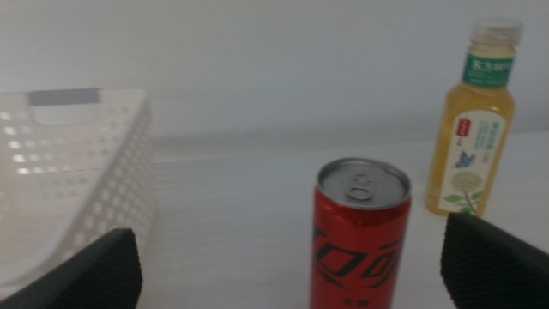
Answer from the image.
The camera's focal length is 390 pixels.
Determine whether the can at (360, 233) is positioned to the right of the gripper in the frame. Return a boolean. True
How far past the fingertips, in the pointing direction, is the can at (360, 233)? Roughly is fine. 3 inches
